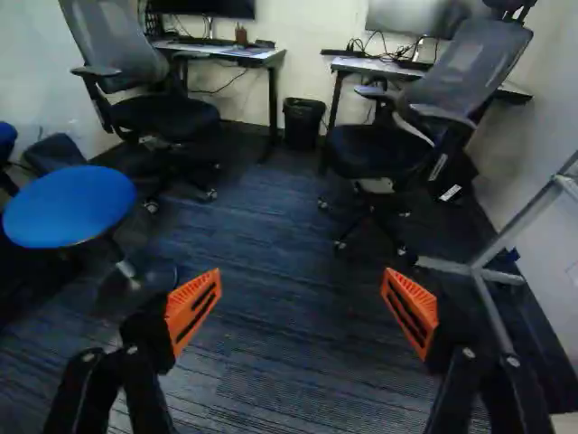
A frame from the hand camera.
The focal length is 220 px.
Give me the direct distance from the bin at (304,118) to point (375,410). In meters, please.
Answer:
1.98m.
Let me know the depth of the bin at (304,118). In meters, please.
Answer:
1.90m.
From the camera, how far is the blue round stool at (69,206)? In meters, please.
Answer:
0.58m.
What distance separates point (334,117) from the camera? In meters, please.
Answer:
1.88m.
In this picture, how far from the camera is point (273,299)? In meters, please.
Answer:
1.01m.
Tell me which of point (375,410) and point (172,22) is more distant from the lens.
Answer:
Point (172,22).
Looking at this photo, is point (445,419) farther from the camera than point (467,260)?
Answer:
No.
